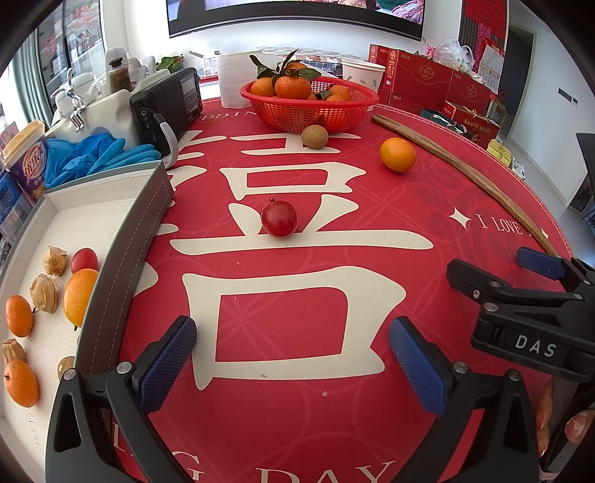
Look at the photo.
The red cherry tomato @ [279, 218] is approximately 2.2 cm in width.
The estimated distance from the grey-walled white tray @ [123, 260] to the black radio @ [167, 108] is 19.7 cm.
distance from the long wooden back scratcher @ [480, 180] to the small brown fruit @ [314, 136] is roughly 20.7 cm
